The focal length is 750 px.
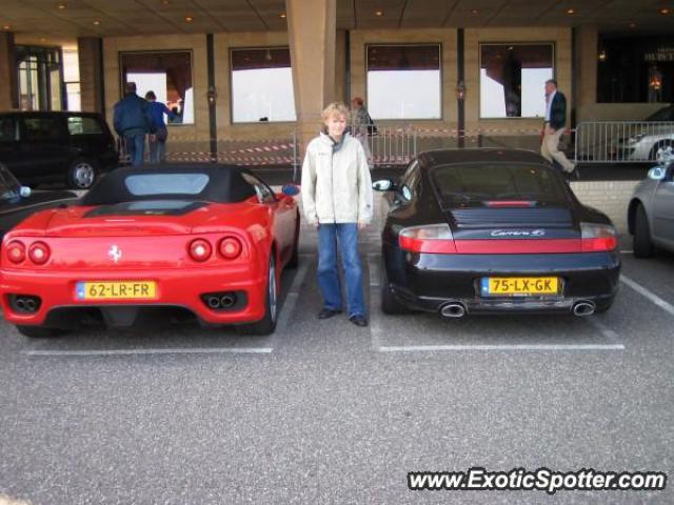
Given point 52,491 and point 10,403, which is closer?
point 52,491

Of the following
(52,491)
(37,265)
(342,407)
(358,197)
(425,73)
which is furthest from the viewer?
(425,73)

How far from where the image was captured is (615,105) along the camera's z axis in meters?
20.8

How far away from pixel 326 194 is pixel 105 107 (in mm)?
18048

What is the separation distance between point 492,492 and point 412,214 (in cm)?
286

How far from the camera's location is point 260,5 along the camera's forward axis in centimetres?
1758

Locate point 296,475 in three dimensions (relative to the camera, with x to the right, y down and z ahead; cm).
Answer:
(-18, 100, 338)

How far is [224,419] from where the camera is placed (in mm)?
4055

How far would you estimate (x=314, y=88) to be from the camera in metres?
12.8

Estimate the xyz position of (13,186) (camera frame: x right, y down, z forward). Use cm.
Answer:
(-317, -64, 736)

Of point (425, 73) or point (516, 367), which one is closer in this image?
point (516, 367)

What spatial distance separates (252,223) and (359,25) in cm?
1649

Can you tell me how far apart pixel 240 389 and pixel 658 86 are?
25255mm

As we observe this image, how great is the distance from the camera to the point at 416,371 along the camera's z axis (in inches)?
189

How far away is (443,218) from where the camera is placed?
17.8 feet

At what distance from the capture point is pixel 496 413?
4.06m

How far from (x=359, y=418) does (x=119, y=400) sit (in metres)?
1.43

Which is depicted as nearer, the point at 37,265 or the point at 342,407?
the point at 342,407

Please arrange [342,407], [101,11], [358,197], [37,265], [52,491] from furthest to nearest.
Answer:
[101,11]
[358,197]
[37,265]
[342,407]
[52,491]

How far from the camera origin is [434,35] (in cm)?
2142

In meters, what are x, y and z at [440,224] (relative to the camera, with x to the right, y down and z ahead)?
(0.74, -0.20, 5.36)

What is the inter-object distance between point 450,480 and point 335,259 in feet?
9.49

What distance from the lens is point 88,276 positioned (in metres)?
4.91
